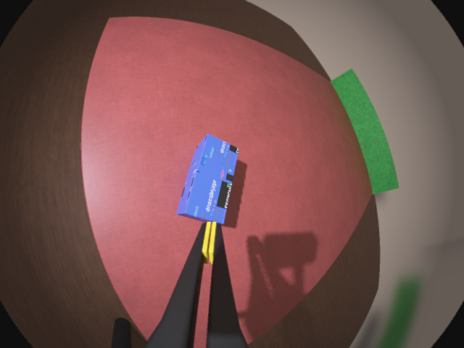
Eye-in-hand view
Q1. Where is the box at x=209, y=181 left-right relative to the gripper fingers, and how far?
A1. 1.1 cm to the left.

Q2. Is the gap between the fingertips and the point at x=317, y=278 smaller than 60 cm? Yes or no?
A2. Yes.

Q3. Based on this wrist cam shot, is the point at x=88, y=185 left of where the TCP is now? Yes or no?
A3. Yes.

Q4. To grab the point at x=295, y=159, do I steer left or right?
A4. Right.

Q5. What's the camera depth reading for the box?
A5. 18.0 cm.

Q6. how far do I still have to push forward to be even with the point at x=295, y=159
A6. 25.3 cm.

